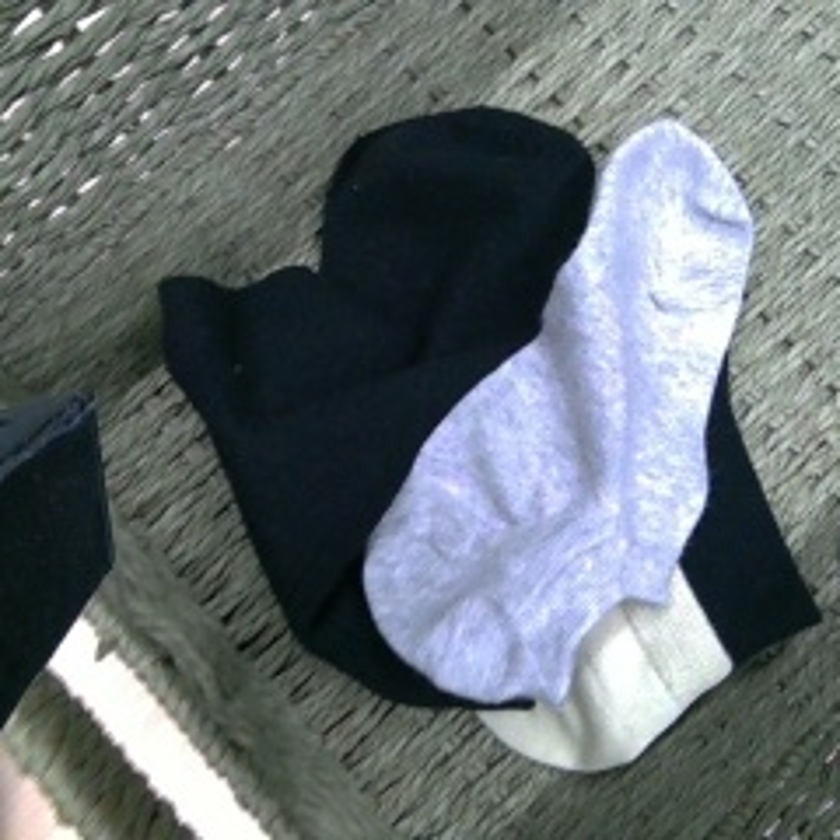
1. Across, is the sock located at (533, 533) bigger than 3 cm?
yes
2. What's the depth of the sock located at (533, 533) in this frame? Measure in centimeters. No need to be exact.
The camera is 18 cm from the sock located at (533, 533).
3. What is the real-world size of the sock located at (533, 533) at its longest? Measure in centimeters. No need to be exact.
Best guess, 15 cm.
